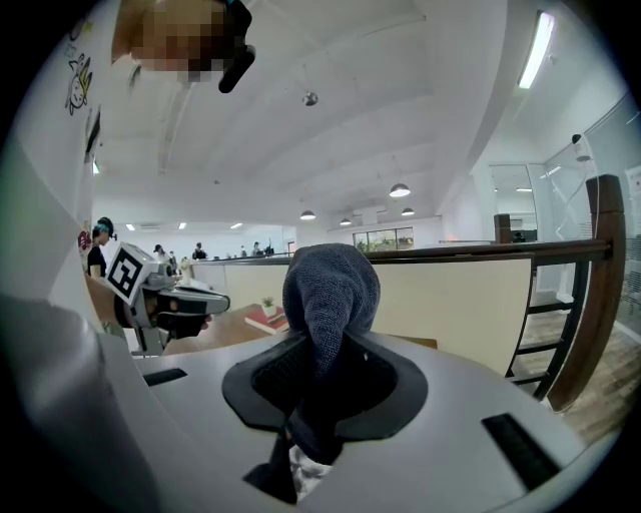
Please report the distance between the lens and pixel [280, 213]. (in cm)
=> Approximately 530 centimeters.
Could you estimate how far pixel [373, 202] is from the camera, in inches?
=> 231 inches, roughly.
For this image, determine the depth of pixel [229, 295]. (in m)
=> It's 1.16 meters away.
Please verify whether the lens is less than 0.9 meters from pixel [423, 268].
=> yes
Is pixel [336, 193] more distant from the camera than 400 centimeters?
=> yes
